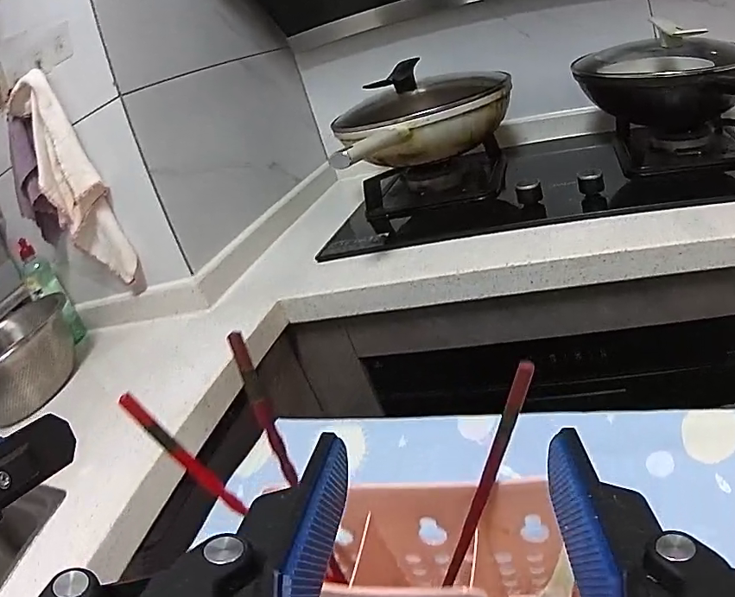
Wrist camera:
Hey, which is nearer the camera, pixel x=654, y=308 or pixel x=29, y=187?
1. pixel x=654, y=308 2. pixel x=29, y=187
Answer: 1.
Which is farther from the spot the photo was taken from, pixel x=607, y=19 or pixel x=403, y=293?
1. pixel x=607, y=19 2. pixel x=403, y=293
Answer: 1.
Between pixel x=631, y=524 and pixel x=526, y=409, which is further from where the shot was taken?
1. pixel x=631, y=524 2. pixel x=526, y=409
Answer: 2.
Estimate depth: pixel x=284, y=44.
1. 15 cm 2. 112 cm 3. 58 cm 4. 30 cm
Answer: 2.
